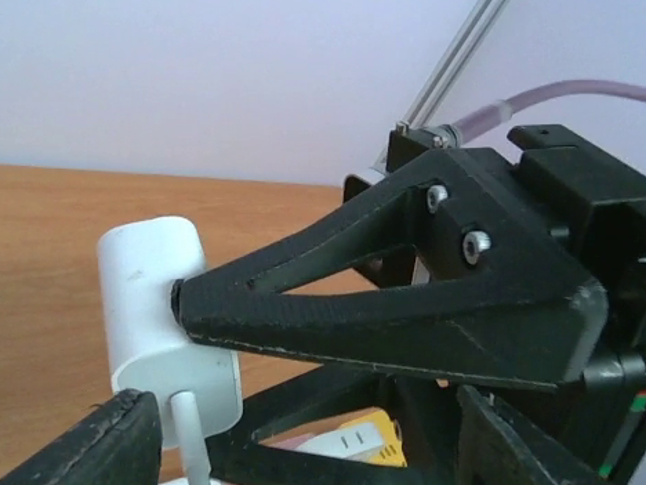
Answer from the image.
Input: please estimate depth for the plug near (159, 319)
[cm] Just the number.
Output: 11.6
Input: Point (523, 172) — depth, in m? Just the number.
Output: 0.128
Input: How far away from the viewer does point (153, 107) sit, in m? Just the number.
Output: 0.629
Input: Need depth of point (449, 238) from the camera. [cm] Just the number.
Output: 12.3
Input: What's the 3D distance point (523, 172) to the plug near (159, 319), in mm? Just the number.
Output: 90
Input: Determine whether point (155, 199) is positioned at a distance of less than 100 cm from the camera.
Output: yes
